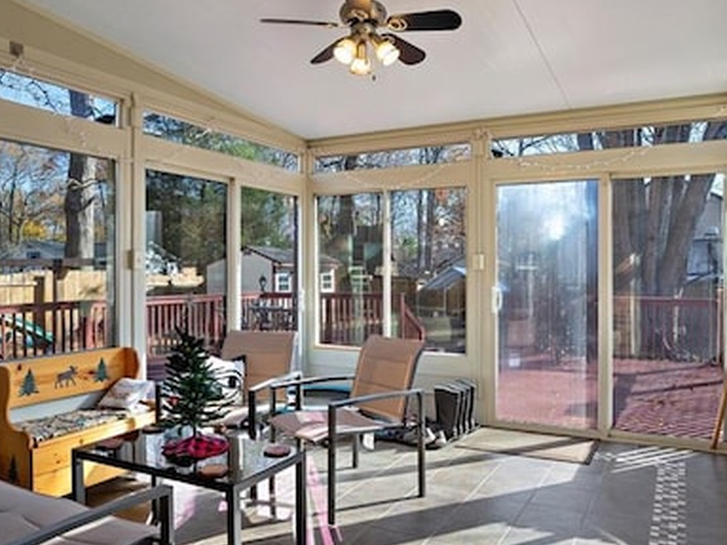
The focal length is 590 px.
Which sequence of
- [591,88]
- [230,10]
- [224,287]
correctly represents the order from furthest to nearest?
[224,287]
[591,88]
[230,10]

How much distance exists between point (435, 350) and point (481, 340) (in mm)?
461

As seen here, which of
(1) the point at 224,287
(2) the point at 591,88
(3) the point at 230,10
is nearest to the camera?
(3) the point at 230,10

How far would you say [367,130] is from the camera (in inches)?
218

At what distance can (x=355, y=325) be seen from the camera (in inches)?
230

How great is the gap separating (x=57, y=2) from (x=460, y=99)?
279 centimetres

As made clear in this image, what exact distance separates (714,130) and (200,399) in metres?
4.08

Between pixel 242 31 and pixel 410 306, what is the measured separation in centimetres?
284

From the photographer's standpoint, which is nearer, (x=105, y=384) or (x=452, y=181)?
(x=105, y=384)

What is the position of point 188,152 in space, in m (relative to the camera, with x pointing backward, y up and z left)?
(-4.75, 0.95, 1.37)

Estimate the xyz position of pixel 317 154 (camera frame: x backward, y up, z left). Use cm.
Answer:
(-598, 120, 45)

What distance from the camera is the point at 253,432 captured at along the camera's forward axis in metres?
3.62

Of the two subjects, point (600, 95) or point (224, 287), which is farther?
point (224, 287)

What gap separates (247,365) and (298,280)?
163 cm

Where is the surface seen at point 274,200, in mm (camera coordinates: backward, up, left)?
(-5728, 700, 845)

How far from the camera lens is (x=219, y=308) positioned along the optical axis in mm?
5165

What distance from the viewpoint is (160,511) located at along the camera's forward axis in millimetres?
2037

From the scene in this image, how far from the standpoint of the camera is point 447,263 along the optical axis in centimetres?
537

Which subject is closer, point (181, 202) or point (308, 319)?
point (181, 202)

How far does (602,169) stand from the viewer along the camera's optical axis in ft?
15.2

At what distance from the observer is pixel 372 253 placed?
5.74 meters

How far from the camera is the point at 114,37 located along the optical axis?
13.0ft

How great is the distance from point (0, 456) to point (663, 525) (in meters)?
3.69
